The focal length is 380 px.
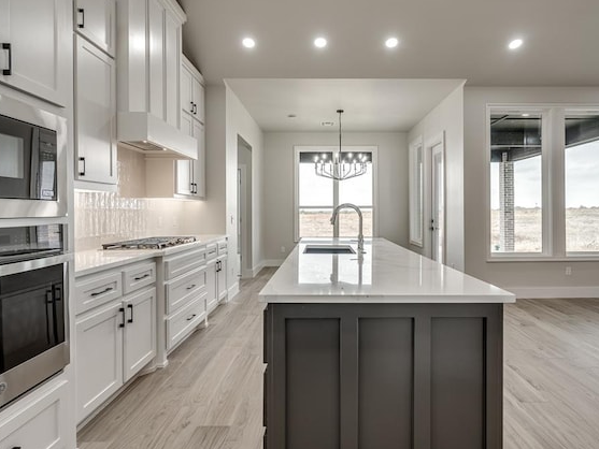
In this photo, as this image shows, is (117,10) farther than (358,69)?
No

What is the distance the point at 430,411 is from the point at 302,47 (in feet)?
13.4

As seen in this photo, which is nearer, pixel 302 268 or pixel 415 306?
pixel 415 306

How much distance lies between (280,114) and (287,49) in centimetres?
225

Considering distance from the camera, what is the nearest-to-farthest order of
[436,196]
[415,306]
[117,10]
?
[415,306] → [117,10] → [436,196]

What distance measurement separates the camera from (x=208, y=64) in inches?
181

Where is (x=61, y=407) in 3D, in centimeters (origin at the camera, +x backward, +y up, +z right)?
(-182, -84, -109)

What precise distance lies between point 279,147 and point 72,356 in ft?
22.0

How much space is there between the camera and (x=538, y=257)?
16.8 ft

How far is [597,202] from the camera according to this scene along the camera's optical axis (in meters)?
5.20

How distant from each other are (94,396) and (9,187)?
1.27 meters

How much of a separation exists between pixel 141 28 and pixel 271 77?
7.04 ft

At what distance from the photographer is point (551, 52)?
4.48 metres

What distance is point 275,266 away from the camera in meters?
8.09

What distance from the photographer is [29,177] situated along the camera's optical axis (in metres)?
1.60

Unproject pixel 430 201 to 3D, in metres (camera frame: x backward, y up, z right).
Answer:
(-6.72, 0.42, 2.35)

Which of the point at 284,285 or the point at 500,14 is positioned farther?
the point at 500,14

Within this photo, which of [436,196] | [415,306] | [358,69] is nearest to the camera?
[415,306]

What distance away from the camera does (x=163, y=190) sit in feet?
12.7

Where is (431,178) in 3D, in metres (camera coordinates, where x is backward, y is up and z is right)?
(-6.66, 0.81, 2.35)

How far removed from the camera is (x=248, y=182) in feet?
22.9

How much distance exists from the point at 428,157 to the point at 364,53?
289 centimetres

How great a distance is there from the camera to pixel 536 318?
4214 mm
